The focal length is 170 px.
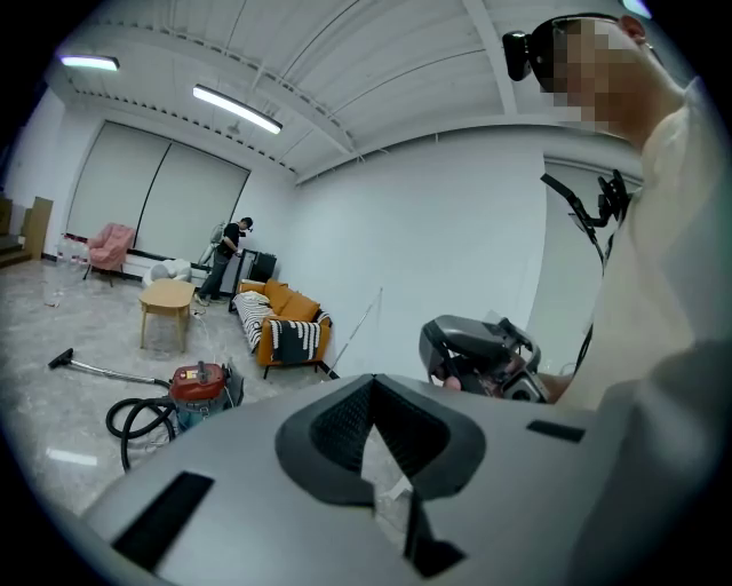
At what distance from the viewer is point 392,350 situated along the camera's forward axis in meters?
1.365

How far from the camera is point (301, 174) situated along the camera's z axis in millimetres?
3123

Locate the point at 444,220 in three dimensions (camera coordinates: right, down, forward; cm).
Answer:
(59.3, -58.0, 127.4)

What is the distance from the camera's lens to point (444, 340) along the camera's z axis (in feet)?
0.424

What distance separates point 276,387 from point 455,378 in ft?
5.423

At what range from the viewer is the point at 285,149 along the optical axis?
2.328 m

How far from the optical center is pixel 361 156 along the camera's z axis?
6.740 ft

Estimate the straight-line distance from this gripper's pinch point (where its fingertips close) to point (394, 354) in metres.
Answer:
1.333

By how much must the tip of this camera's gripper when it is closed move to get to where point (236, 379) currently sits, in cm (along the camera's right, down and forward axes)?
(-74.3, 42.4, 64.9)

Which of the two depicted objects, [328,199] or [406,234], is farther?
[328,199]

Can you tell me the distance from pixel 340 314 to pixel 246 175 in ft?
11.394

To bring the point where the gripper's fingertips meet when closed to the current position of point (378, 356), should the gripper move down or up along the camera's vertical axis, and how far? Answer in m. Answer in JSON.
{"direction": "down", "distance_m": 0.493}

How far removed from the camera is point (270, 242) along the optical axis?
3195mm

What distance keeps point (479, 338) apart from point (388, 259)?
1453mm

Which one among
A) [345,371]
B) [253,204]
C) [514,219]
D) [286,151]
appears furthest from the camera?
[253,204]

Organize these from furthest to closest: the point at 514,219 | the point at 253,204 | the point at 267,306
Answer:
1. the point at 253,204
2. the point at 267,306
3. the point at 514,219

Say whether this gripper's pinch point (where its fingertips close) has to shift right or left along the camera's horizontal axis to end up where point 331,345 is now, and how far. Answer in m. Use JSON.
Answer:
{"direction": "left", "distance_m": 0.428}

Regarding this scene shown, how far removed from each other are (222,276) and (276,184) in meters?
2.102

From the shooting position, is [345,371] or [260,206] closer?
[345,371]

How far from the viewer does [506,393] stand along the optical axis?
0.136m

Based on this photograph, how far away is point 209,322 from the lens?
179.3 cm

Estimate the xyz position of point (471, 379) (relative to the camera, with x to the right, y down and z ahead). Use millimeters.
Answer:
(94, 80, 138)

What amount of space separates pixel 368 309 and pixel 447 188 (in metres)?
1.264

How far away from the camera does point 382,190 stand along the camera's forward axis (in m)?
1.729

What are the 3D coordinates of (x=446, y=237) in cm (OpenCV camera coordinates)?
(59.0, -42.7, 124.9)

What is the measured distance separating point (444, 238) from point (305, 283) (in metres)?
1.833

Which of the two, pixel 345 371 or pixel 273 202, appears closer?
pixel 345 371
